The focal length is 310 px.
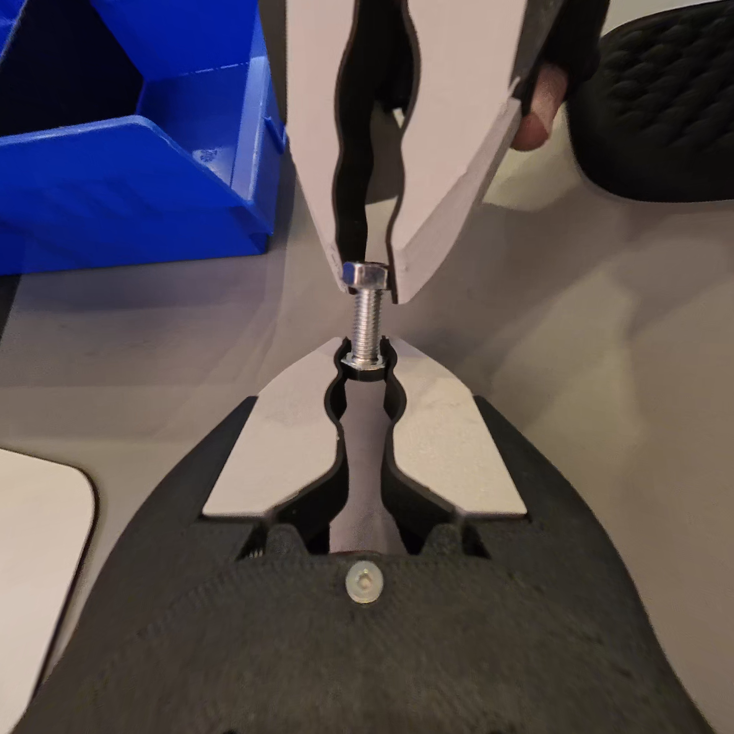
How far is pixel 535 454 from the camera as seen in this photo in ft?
0.247

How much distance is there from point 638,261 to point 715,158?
59mm

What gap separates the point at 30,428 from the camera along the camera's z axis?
0.678 ft

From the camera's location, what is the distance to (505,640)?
43mm

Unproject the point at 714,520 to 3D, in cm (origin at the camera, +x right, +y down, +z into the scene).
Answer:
(15.8, 6.9, 14.0)

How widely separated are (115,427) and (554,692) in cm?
24.4

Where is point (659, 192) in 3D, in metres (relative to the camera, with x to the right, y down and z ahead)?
(0.165, -0.099, 0.174)

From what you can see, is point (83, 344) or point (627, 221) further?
point (83, 344)

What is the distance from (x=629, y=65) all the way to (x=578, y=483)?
0.244 m

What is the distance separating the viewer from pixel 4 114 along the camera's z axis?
0.579ft

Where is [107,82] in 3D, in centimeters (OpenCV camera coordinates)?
(-20.1, -22.1, 23.9)

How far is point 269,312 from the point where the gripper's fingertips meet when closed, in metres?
0.090

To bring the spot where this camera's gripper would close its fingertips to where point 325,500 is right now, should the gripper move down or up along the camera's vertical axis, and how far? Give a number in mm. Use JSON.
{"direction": "down", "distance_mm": 41}

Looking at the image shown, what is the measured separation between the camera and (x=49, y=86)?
0.199 m

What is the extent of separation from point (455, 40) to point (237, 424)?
0.105m

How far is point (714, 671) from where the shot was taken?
12.7 cm

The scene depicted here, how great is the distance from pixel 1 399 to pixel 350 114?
0.298m

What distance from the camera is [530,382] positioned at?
0.546 ft

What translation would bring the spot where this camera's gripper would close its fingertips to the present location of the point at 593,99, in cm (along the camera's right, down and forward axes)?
(13.6, -15.0, 4.2)

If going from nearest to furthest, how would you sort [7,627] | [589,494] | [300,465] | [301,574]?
[301,574] → [300,465] → [589,494] → [7,627]

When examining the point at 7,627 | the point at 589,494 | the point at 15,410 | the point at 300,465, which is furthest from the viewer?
the point at 15,410

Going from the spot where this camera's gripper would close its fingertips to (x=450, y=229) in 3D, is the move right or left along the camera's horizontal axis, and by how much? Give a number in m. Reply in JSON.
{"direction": "right", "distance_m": 0.023}

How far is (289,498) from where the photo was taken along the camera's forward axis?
6.5 centimetres

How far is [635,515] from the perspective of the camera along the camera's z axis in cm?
14.5

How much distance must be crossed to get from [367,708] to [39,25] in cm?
36.5

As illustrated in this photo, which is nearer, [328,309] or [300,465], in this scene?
[300,465]

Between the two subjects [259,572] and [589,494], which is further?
[589,494]
